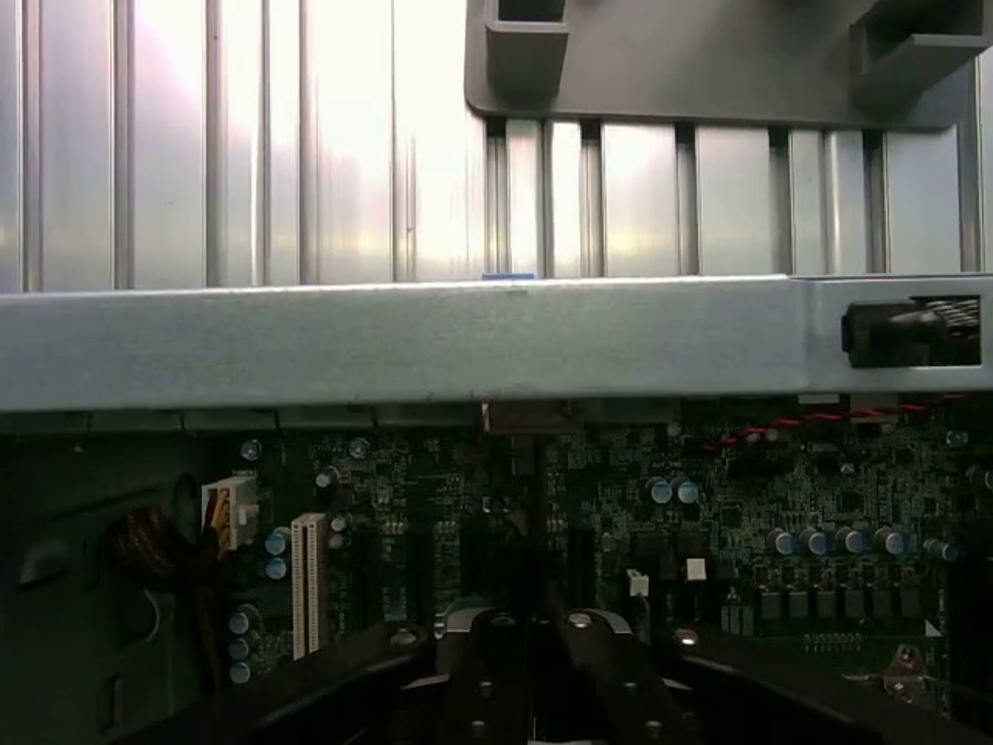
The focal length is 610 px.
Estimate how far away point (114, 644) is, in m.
0.177
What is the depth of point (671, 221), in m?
0.255
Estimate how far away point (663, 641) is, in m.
0.102
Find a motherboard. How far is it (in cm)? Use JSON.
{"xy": [792, 523], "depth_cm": 23.2}
